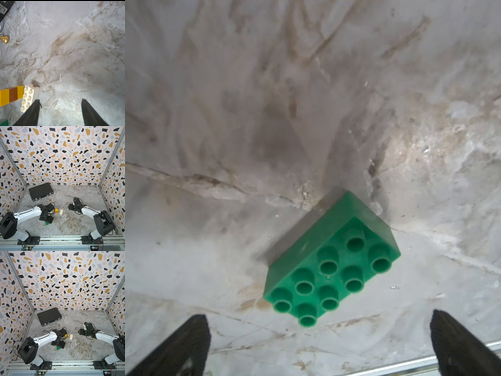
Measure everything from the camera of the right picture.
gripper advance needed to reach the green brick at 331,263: 21 millimeters
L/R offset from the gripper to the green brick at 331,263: Right: 5 millimeters
